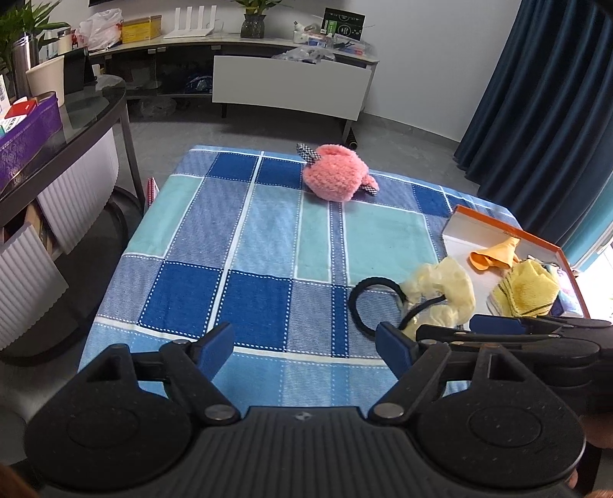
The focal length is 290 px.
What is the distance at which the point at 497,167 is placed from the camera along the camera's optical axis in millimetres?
1096

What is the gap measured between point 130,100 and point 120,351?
1.59m

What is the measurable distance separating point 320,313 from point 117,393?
191 mm

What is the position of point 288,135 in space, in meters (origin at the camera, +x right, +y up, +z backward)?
(-0.079, 0.582, -1.227)

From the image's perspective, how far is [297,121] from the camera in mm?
1339

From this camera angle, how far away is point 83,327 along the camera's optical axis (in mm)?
494

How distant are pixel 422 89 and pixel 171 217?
61.96 inches

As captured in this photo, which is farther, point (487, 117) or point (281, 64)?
point (487, 117)

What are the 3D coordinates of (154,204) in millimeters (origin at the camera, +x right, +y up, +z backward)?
(-168, 64, -285)

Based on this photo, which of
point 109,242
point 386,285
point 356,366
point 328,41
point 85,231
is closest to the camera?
point 356,366

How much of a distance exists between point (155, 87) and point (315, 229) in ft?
4.24

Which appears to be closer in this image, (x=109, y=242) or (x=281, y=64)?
(x=109, y=242)

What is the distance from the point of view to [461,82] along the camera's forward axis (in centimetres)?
119.7

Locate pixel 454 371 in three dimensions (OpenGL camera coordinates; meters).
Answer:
(0.051, -0.037, -0.083)

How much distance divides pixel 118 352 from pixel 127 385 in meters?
0.02

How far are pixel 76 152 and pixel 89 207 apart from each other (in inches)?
6.37

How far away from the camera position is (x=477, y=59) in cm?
105.4

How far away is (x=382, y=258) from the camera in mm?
294

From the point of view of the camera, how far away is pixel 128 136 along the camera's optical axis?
1.767ft

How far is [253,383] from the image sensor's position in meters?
0.19

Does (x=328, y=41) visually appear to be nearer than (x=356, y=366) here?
No

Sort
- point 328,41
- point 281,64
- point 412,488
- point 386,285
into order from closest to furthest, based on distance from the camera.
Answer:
point 412,488, point 386,285, point 281,64, point 328,41

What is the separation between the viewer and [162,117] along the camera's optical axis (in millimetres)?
1197
